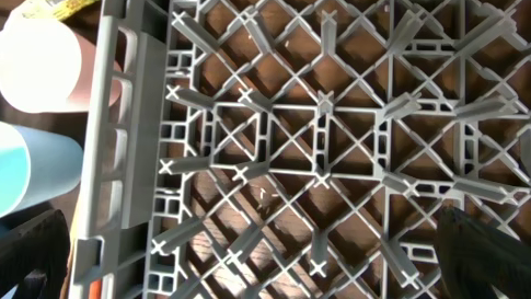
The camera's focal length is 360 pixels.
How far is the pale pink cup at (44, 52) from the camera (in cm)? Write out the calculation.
Actual span ≈ 7.6 cm
Opposite edges: (44, 19), (44, 112)
Span in the image = 112 - 19 = 93 px
Depth = focal length · actual span / span in the image = 360 · 7.6 / 93 = 29.4 cm
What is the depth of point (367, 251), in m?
0.29
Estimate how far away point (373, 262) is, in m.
0.29
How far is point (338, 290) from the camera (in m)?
0.28
